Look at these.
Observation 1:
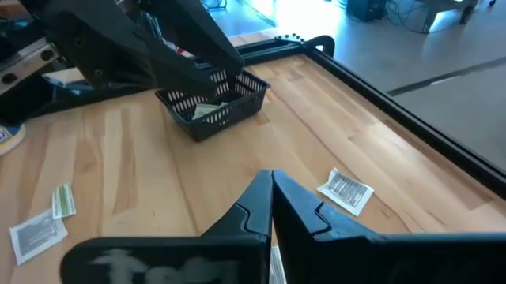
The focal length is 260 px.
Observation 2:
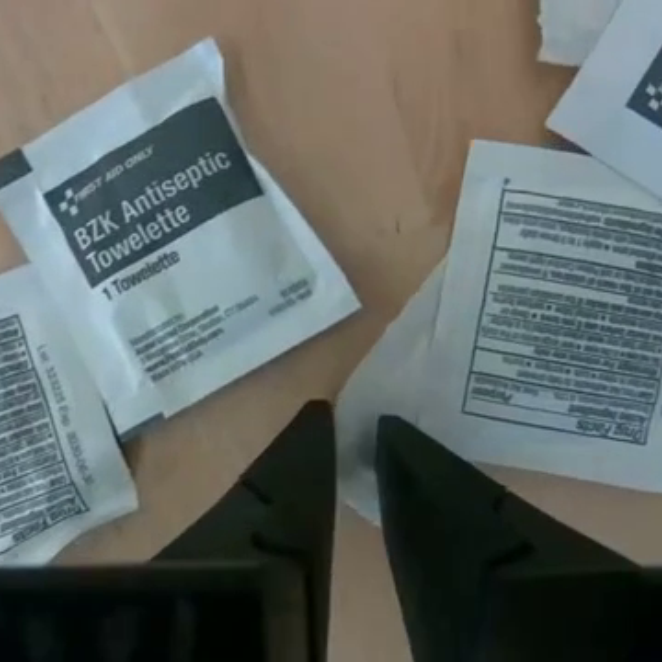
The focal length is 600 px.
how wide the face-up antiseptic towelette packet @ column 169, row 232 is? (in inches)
1.7
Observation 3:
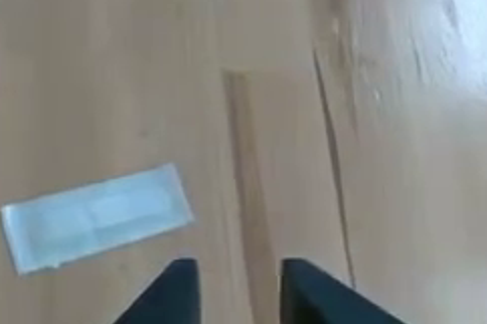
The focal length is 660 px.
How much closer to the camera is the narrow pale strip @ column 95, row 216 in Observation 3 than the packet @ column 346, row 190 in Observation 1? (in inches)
4.2
